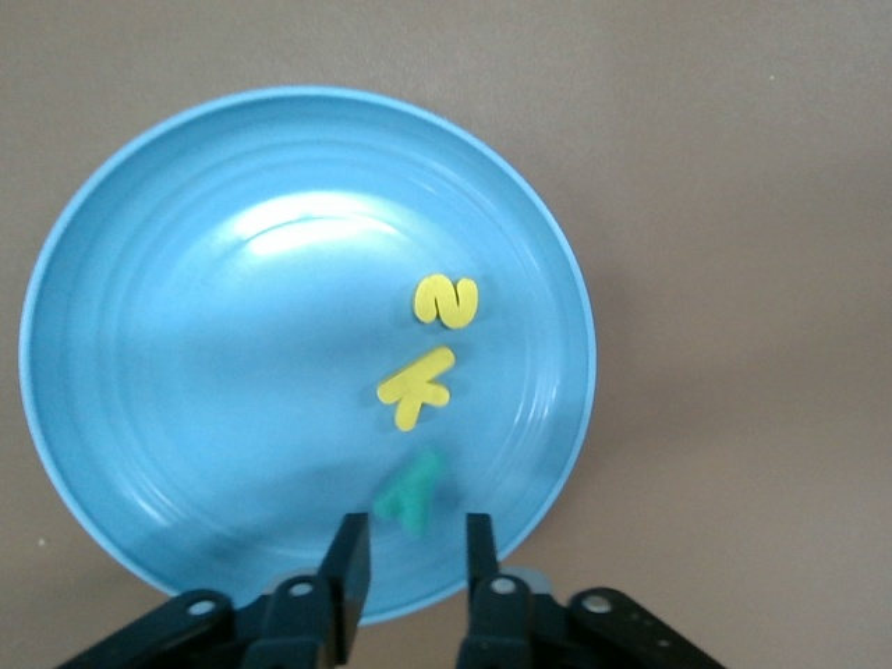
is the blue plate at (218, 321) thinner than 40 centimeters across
Yes.

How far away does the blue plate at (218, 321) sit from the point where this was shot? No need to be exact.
20 centimeters.

